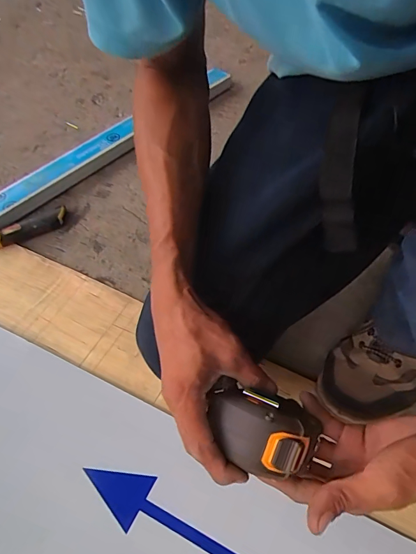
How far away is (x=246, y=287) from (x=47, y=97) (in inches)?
29.97

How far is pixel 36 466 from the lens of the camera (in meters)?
0.591

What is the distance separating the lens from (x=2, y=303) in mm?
547

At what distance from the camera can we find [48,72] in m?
0.952

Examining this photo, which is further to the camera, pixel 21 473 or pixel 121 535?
pixel 21 473

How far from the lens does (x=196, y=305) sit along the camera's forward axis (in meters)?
0.316

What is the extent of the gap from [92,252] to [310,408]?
16.00 inches

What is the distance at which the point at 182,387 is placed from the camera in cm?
29.3

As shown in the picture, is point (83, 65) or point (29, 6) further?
point (29, 6)

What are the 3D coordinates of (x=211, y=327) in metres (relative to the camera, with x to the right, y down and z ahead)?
(0.002, 0.039, 0.309)

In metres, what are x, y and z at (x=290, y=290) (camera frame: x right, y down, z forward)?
(0.083, 0.015, 0.418)

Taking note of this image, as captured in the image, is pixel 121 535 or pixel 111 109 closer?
pixel 121 535

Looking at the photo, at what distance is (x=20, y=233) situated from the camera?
24.16 inches

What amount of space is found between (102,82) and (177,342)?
32.10 inches

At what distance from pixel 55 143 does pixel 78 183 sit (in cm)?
13.5

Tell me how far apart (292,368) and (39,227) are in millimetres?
431

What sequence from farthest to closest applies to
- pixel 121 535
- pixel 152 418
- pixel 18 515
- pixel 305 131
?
pixel 152 418, pixel 18 515, pixel 121 535, pixel 305 131

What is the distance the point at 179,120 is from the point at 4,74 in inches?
31.98

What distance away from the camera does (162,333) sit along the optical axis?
31.9 cm

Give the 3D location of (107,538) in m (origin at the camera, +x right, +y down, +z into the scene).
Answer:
(-0.103, 0.267, 0.387)

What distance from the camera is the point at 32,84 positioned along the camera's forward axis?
3.069 feet

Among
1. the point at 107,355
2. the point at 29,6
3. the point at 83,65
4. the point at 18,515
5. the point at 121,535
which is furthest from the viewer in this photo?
the point at 29,6

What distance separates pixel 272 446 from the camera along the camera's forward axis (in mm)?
282
